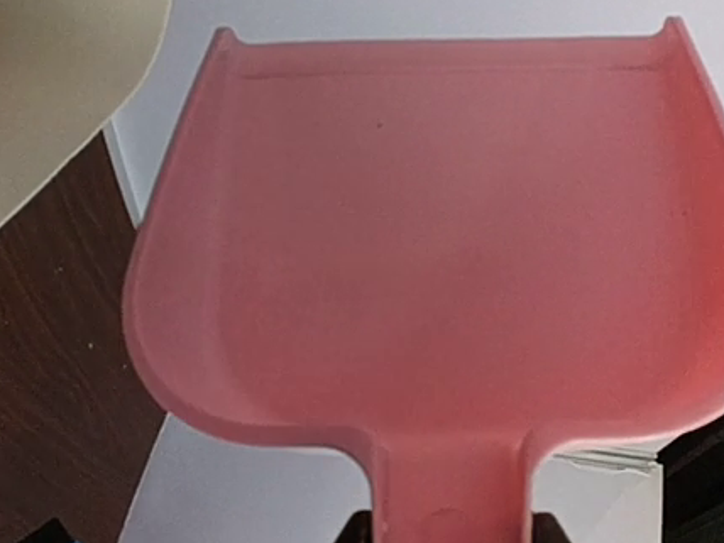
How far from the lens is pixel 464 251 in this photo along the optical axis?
5.42 inches

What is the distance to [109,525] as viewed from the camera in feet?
2.624

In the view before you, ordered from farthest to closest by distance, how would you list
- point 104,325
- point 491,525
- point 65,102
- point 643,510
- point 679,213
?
point 643,510 > point 104,325 > point 65,102 > point 679,213 > point 491,525

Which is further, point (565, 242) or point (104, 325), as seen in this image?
point (104, 325)

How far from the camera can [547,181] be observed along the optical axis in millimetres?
141

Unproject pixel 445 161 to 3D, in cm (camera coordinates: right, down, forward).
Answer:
(2.2, -2.9, 14.8)

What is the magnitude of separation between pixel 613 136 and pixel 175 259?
0.388 feet

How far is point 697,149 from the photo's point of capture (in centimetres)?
12.6

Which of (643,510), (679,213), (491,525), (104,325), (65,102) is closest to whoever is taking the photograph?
(491,525)

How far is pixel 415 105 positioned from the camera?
0.512ft

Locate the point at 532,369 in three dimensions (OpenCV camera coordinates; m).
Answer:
(0.038, 0.023, 0.125)

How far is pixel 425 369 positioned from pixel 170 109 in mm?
578

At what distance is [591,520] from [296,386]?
1018 mm

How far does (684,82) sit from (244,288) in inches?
5.18

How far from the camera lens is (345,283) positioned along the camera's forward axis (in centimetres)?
13.9

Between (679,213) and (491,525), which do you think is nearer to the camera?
(491,525)

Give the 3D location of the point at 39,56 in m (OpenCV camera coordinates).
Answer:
(-0.160, -0.100, 0.235)

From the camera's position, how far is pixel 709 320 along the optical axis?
0.113 metres

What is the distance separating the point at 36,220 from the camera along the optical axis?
1.770 feet

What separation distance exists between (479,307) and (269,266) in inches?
2.09

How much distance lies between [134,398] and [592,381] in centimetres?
85.5

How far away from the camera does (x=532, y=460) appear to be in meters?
0.081

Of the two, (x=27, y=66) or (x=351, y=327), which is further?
(x=27, y=66)
